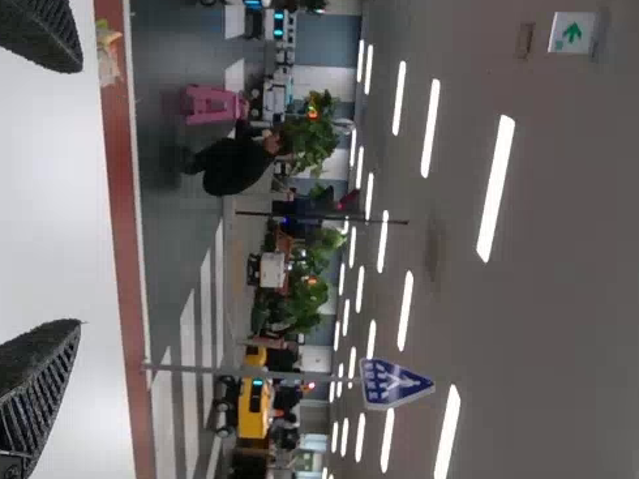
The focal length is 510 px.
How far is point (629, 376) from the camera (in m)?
2.537
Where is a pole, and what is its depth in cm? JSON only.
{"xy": [240, 372], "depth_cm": 360.5}
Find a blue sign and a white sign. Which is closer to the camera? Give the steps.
Blue sign: at (391, 385), depth ≈ 347.5 cm
White sign: at (574, 29), depth ≈ 286.5 cm
Compare the depths: 286.5 < 347.5
Answer: white sign
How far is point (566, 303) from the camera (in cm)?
315.4
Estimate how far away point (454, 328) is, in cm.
536.3
